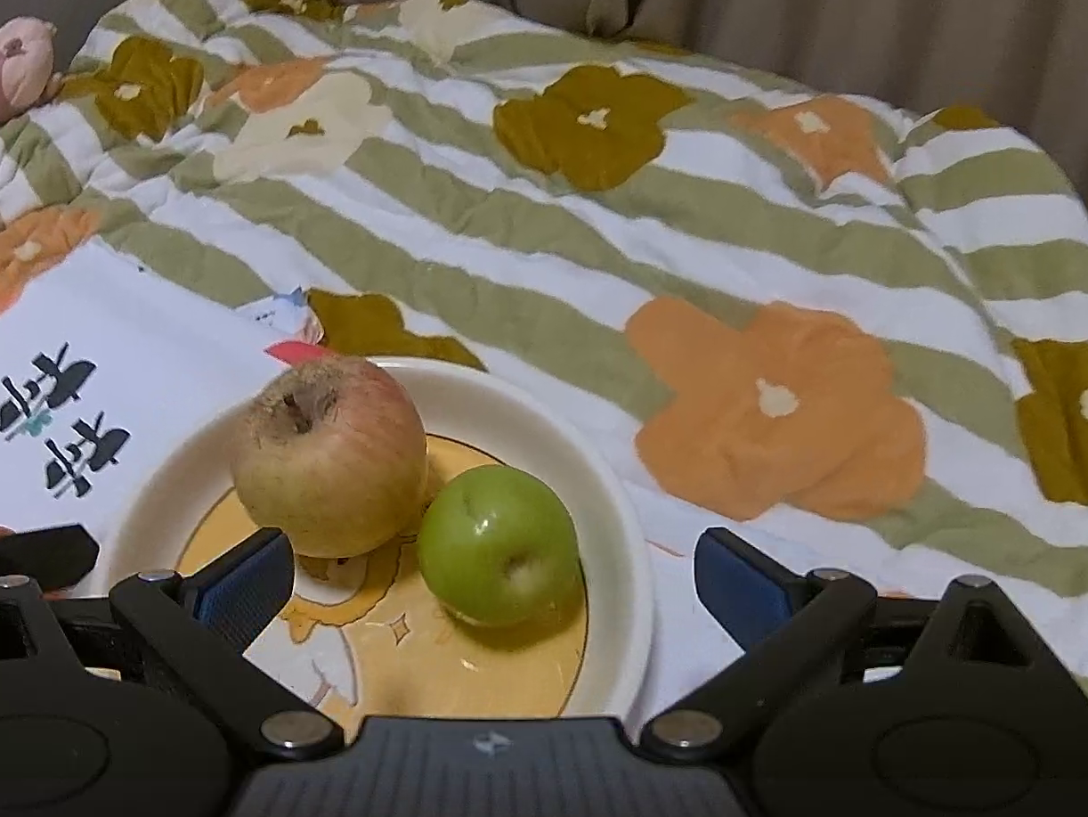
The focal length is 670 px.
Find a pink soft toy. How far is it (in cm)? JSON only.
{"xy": [1, 77], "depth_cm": 80.5}
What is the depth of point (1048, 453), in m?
0.448
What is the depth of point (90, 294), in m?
0.388
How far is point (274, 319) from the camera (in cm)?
62.0
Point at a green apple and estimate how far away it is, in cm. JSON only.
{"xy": [496, 544], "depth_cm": 20.3}
